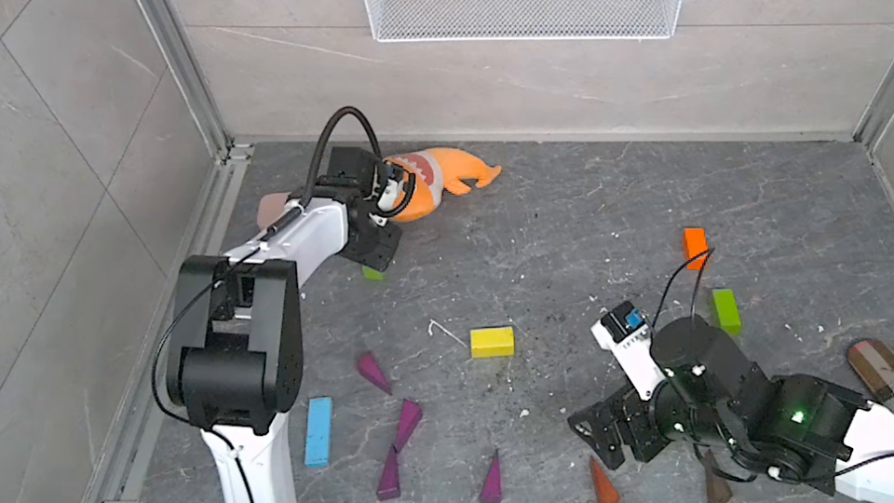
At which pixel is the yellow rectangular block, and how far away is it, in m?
(501, 343), 0.951 m
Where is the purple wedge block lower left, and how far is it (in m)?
(389, 487), 0.827 m
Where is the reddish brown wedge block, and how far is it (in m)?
(607, 495), 0.824 m
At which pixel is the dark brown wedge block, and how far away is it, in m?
(719, 489), 0.820 m
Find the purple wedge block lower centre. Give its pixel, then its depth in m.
(493, 486), 0.832 m
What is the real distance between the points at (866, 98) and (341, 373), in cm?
100.0
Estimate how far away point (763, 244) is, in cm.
108.8
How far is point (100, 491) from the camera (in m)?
0.896
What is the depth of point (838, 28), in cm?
109.2
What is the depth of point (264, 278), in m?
0.553
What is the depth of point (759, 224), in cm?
111.2
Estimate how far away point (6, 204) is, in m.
0.755
